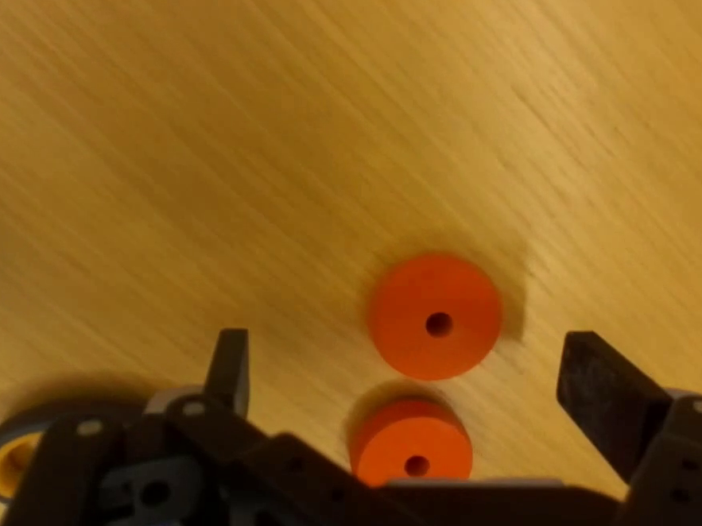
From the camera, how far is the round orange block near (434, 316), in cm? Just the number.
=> 17.0
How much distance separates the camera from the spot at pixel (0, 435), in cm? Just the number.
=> 15.6
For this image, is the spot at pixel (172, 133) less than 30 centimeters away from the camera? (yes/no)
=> Yes
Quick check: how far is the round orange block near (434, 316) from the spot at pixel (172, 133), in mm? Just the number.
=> 88
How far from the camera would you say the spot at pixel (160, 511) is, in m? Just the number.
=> 0.111
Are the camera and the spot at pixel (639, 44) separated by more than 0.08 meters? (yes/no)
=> Yes
